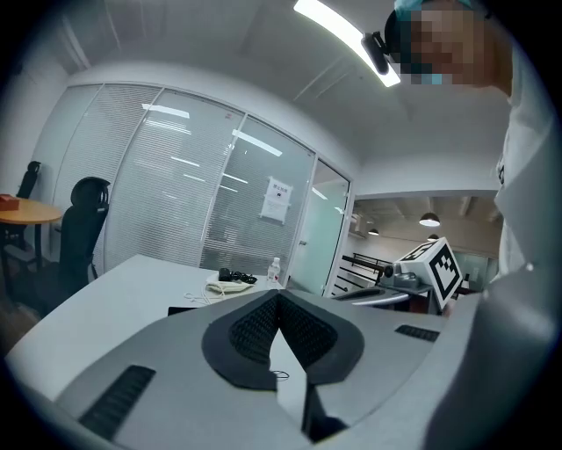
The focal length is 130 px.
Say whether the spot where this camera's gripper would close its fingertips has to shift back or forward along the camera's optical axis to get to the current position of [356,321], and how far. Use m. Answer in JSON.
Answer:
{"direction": "back", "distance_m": 0.060}

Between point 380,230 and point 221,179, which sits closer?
point 221,179

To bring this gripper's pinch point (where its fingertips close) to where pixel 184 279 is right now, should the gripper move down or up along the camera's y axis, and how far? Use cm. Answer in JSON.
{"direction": "down", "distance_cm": 24.1}

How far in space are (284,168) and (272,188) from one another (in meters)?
0.325

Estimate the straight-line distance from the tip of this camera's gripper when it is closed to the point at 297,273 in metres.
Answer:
2.494

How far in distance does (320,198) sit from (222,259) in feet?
5.830

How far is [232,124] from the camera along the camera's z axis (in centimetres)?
124.7

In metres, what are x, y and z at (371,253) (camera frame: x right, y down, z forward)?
(3.011, 0.938, 3.721)

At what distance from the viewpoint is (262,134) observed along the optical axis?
1419 mm

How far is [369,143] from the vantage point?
7.303 feet

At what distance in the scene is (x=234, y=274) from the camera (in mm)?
750

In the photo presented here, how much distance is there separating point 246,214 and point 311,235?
1.308 meters

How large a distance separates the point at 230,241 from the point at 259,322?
1.382m

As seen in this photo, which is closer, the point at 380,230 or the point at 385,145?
the point at 385,145

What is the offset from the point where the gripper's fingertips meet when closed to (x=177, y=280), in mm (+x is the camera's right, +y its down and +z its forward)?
(-527, 236, 444)

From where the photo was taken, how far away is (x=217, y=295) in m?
0.558

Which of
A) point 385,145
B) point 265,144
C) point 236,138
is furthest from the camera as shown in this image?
point 385,145

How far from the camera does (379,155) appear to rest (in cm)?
198.9

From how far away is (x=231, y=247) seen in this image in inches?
53.84

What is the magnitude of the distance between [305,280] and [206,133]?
8.700 ft

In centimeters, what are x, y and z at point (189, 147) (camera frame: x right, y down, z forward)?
(-90.6, -78.5, 107.6)

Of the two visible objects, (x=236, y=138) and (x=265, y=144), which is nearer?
(x=236, y=138)

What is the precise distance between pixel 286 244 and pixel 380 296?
1577 millimetres

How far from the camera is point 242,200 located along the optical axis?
1.386 m

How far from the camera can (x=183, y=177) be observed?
42.89 inches

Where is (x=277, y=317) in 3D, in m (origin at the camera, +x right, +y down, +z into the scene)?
(-0.001, 0.076, 0.095)

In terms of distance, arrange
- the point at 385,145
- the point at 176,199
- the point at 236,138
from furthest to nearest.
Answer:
the point at 385,145 → the point at 236,138 → the point at 176,199
